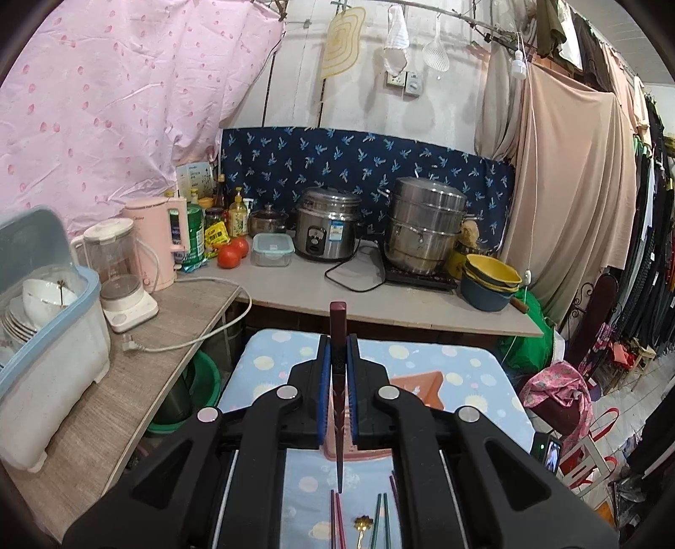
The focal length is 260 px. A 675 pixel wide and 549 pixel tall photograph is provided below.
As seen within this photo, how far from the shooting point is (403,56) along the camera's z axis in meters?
0.733

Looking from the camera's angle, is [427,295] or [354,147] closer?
[427,295]

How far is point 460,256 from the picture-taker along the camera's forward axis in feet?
3.264

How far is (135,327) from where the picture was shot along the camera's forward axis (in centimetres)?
45.4

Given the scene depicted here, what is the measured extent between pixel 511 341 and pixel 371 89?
1.321 meters

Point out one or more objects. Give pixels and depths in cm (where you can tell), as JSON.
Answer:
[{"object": "dark red chopstick", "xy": [338, 321], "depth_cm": 10.7}, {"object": "steel steamer pot", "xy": [424, 230], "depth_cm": 81.6}, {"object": "pink utensil holder", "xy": [418, 387], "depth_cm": 38.7}, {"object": "dish rack", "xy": [47, 330]}, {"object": "rice cooker", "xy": [327, 230], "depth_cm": 92.4}, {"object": "small gold spoon", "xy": [363, 526]}]

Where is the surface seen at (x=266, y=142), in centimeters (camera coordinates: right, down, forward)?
(-33.4, -60.9, 106.5)

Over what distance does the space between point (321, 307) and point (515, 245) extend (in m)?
0.983

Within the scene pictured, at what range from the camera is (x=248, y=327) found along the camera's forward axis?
2.866 ft

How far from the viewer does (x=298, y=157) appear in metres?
1.092

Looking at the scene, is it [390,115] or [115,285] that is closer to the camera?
[115,285]

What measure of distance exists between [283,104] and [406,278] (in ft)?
3.332

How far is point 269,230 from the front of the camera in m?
1.082

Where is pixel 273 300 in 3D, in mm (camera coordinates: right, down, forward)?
(-185, 74, 720)

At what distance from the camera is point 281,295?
0.746 m

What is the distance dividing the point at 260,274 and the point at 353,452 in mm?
637

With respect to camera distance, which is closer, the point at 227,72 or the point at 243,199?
the point at 227,72

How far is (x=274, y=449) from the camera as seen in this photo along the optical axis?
49 millimetres
